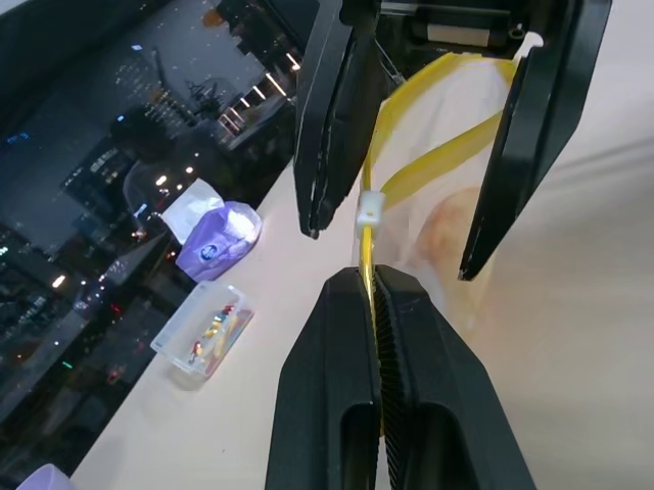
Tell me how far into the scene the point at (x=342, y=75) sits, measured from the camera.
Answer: 0.106 m.
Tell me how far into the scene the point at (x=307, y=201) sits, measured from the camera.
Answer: 0.110 m.
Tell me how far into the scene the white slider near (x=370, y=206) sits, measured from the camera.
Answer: 0.097 m.
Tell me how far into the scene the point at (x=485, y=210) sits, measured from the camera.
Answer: 0.099 m.
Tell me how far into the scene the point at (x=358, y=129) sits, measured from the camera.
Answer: 0.116 m.
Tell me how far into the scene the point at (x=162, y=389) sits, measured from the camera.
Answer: 0.480 m.
